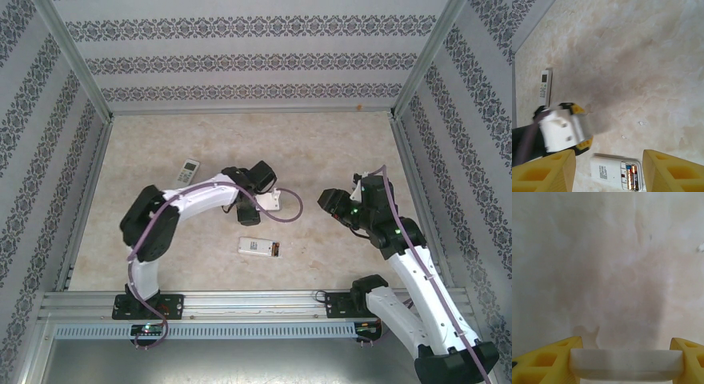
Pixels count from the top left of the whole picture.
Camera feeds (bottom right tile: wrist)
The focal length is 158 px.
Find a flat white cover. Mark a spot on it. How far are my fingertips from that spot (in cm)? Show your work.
Where the fingertips would meet: at (626, 346), depth: about 9.4 cm
Flat white cover: at (627, 364), depth: about 6.6 cm
Ahead = object depth - fingertip depth = 6.6 - 9.4 = -2.8 cm
Right of the fingertips: about 0.0 cm
Down from the fingertips: about -0.3 cm
Distance = sqrt(ahead^2 + right^2 + down^2) = sqrt((-2.8)^2 + 0.0^2 + (-0.3)^2) = 2.8 cm
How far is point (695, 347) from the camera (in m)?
0.078
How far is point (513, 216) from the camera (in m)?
0.125
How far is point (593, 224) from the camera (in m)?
0.115
